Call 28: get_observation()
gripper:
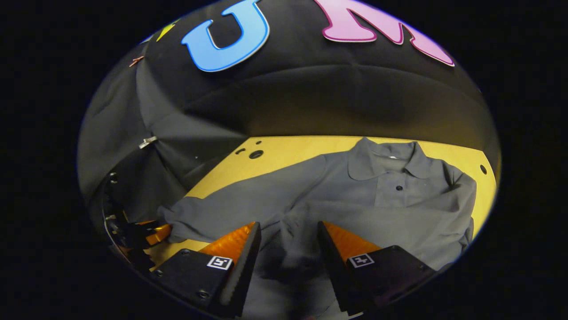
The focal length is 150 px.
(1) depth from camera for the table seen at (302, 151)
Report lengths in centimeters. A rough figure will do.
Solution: Around 43 centimetres.
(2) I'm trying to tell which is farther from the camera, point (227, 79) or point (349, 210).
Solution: Point (227, 79) is farther.
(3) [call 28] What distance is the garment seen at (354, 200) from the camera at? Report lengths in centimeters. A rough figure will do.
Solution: About 24 centimetres.
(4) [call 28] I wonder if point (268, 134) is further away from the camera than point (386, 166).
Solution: Yep.
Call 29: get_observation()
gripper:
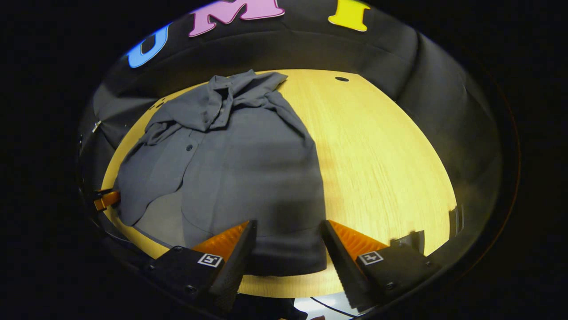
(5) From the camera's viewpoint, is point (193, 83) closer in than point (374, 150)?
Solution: Nope.
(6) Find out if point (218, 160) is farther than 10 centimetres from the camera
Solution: Yep.
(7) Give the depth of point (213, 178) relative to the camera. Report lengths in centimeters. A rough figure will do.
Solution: Its depth is about 19 centimetres.
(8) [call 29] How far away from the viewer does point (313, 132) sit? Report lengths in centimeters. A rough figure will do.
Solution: 25 centimetres.
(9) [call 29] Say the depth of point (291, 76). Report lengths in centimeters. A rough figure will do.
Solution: Point (291, 76) sits about 45 centimetres away.
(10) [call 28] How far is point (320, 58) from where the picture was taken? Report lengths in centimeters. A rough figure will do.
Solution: Depth: 24 centimetres.
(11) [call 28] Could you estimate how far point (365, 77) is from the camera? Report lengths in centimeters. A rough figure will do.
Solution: It's about 24 centimetres away.
